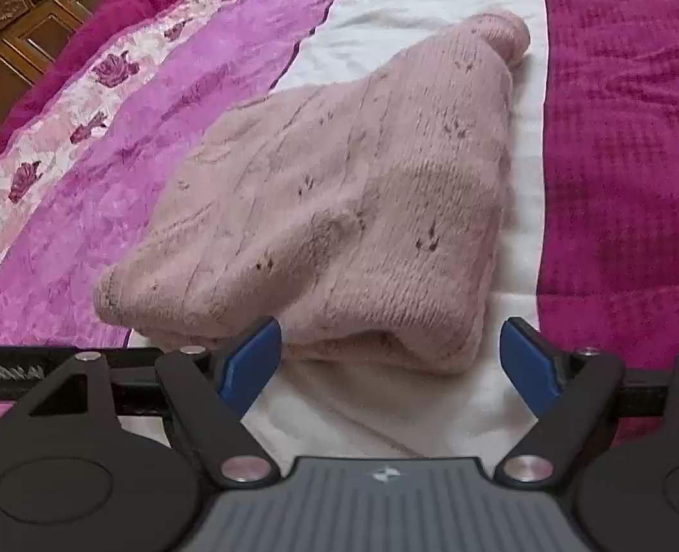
What is the distance between the camera and the spot at pixel (586, 18) in centimeters? Leave out the unit.

30.6

Could you check which is nearer to the camera, the spot at pixel (596, 270) or the spot at pixel (213, 364)?

spot at pixel (213, 364)

Depth of the spot at pixel (423, 236) from the viewer in centimeters? Leave out the unit.

17.2

I want to know how far the spot at pixel (99, 405) is from the camera. Answer in centimeters. Leave out the unit.

7.3

The spot at pixel (27, 96): how much farther than the spot at pixel (78, 283) in centimeters? Leave out the unit.

46.9

